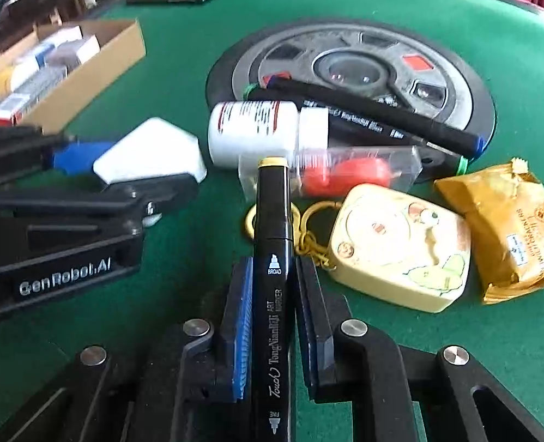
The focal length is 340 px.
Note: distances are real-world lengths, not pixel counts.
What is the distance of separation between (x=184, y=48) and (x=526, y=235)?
0.995 ft

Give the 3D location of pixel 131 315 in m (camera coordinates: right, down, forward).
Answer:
(-0.063, 0.044, 0.139)

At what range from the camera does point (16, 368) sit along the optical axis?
0.121 m

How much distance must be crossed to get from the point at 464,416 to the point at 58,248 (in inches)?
4.36

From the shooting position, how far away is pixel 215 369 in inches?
2.83

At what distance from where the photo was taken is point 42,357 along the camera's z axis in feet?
0.412

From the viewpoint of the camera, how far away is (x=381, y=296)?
13.3 centimetres

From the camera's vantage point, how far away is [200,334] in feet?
0.255

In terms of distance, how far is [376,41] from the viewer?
26.3 cm

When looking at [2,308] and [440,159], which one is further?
[440,159]

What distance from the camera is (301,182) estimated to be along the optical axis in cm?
15.7

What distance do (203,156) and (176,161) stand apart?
35mm

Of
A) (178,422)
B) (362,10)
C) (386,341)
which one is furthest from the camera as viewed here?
(362,10)

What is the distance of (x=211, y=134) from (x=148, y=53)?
0.630ft

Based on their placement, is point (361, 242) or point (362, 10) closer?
point (361, 242)

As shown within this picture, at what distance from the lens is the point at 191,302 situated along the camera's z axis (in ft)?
0.466

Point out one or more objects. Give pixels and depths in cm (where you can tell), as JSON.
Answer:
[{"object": "black art marker", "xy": [273, 281], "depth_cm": 11.1}, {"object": "charger", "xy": [153, 161], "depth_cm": 15.7}, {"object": "snack packet", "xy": [514, 226], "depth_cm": 11.8}, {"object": "yellow keychain gadget", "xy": [400, 248], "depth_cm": 12.9}, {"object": "clear case", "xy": [345, 172]}]

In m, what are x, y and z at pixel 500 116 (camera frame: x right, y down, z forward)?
(0.172, -0.073, 0.200)
